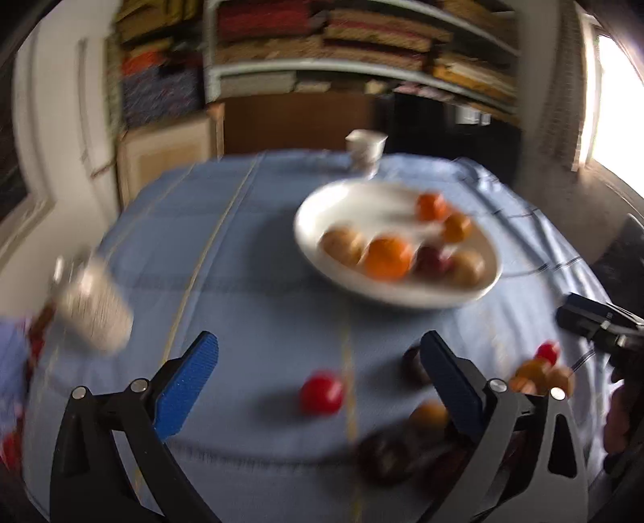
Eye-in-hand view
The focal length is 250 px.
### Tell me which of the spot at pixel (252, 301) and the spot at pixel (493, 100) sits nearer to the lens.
The spot at pixel (252, 301)

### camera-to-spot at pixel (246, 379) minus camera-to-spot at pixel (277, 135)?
About -96.2 cm

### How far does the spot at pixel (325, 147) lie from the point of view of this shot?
About 119.9 cm

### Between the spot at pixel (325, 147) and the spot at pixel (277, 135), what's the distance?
About 25.8 cm

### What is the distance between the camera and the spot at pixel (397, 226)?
About 33.5 cm

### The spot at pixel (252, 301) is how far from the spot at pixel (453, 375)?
About 19.7 cm

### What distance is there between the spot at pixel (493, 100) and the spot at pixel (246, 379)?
About 181.8 cm

